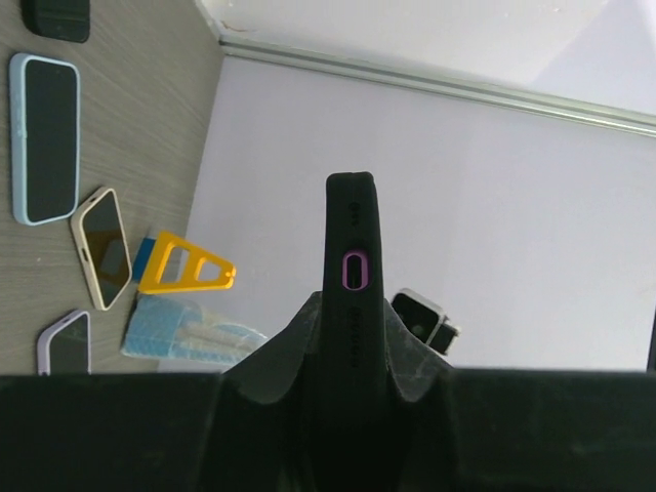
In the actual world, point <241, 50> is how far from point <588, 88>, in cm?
66.0cm.
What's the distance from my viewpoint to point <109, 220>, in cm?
55.9cm.
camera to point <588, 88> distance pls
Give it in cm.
78.1cm.
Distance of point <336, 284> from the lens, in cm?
9.2cm.
